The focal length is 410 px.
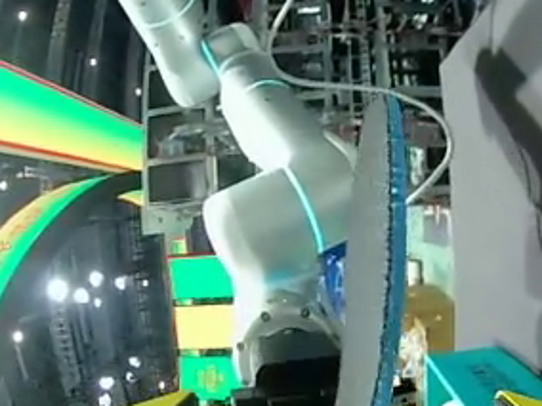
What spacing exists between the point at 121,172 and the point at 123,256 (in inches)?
56.75

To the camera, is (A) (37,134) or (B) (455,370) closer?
(B) (455,370)

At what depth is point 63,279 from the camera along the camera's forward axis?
17.322 feet

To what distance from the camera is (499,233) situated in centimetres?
60.9

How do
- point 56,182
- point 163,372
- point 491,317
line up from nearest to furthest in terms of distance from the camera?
point 491,317, point 56,182, point 163,372

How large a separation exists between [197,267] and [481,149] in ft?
22.00

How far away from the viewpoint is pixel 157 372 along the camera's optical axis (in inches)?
274.24

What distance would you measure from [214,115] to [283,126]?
2.03 m

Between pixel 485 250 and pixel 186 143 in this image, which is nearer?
pixel 485 250

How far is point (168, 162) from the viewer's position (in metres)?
2.39

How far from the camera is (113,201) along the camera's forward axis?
637.1cm

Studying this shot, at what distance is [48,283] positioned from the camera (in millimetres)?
4984

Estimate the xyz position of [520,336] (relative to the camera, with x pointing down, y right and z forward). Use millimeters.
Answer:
(206, 385, 519)

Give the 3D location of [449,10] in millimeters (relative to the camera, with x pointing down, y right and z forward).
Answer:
(-1380, 1137, 2374)

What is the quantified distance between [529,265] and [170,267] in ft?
23.21

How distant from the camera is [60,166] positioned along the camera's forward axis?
5.27m

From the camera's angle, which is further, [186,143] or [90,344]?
[90,344]

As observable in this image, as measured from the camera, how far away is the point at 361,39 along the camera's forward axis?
2.40m

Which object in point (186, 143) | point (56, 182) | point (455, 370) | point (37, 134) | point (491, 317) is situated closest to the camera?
point (455, 370)

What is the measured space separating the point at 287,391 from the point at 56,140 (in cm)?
517.4

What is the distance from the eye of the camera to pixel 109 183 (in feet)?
20.31

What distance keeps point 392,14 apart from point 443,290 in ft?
8.03

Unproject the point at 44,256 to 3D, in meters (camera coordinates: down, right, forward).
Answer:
(0.608, -3.189, 4.955)
